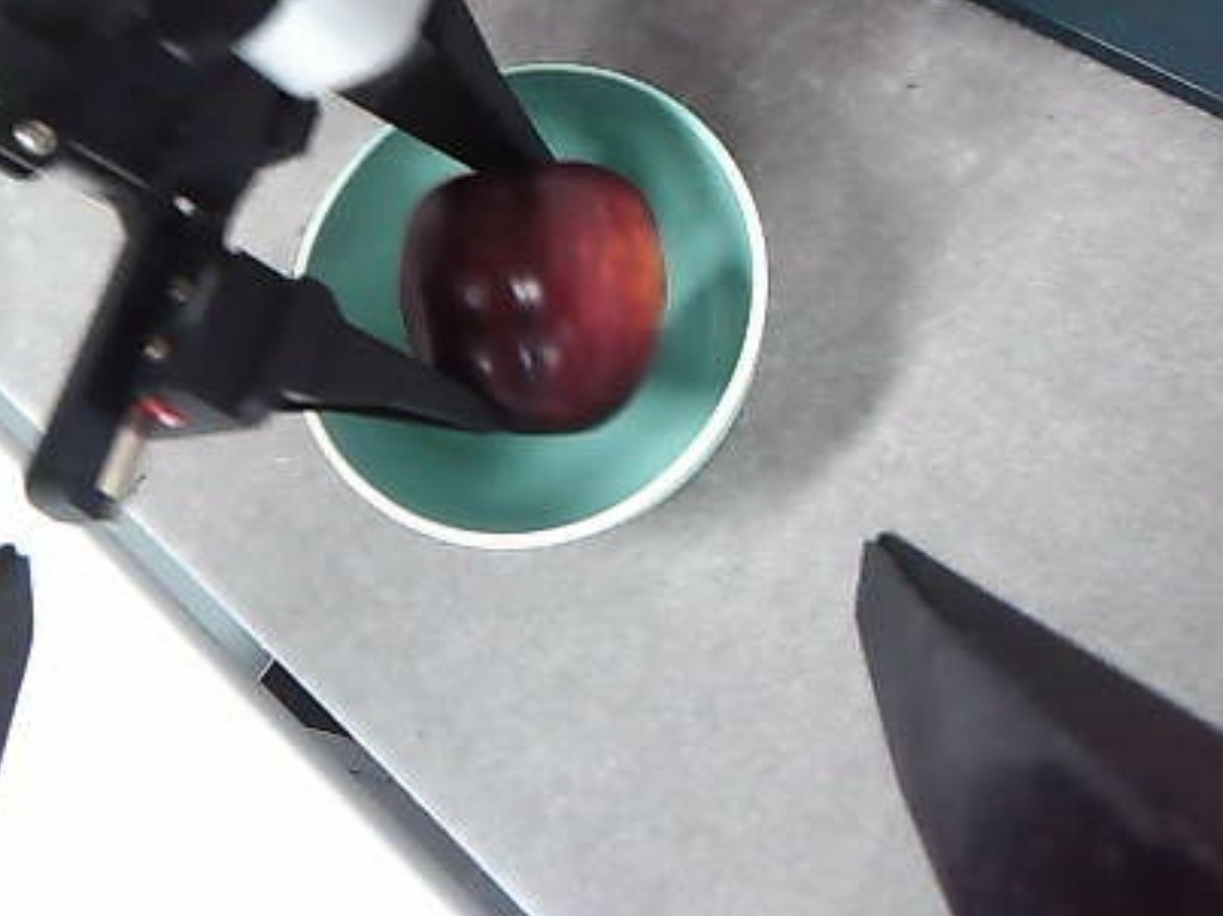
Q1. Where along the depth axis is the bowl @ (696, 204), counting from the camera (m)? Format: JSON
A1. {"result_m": 0.333}

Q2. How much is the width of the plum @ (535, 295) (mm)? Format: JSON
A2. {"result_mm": 57}

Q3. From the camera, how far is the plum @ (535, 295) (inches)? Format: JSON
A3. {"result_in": 11.0}

